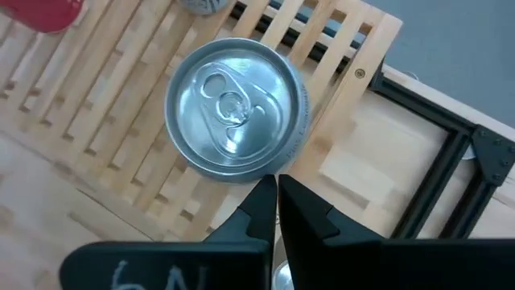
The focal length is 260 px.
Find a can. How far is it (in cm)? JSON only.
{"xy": [236, 105], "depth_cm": 10.9}
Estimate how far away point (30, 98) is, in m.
0.247
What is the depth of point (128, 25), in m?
0.242
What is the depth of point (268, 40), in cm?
22.6
